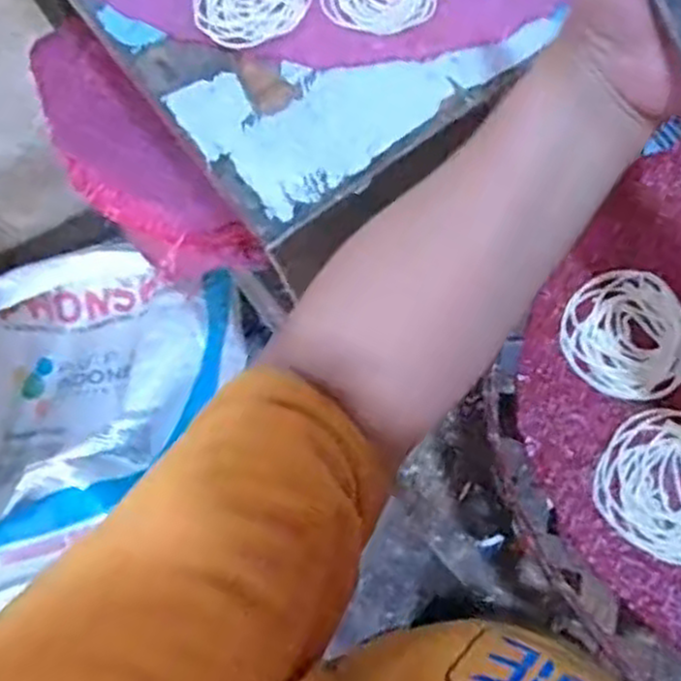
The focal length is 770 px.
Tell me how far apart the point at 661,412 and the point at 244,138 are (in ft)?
0.904

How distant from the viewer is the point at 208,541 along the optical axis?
0.845 ft

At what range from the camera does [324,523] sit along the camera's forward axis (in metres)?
0.274

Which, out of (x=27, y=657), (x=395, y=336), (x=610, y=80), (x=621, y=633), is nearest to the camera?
(x=27, y=657)

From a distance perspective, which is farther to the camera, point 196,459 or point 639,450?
point 639,450

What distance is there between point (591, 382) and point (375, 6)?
260 millimetres

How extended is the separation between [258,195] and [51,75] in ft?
1.341

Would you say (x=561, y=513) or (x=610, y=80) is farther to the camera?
(x=561, y=513)

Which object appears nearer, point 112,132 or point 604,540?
point 604,540

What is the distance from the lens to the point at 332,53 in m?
0.449

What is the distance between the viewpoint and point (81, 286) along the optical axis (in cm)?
147.0

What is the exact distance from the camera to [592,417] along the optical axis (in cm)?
39.8

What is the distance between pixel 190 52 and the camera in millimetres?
461

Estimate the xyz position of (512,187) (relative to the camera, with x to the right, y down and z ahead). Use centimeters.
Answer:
(7.0, -6.2, 29.9)

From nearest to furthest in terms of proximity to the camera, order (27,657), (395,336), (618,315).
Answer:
1. (27,657)
2. (395,336)
3. (618,315)

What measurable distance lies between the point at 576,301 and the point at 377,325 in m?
0.154

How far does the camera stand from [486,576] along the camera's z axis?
574 mm

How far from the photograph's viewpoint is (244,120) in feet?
1.450

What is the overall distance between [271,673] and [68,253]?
51.25 inches

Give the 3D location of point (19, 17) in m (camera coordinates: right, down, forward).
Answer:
(-0.418, -0.433, 1.057)

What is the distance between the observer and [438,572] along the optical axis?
0.580m

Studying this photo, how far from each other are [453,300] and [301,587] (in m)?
0.125

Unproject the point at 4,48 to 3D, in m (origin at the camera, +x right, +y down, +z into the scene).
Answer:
(-0.449, -0.401, 1.088)
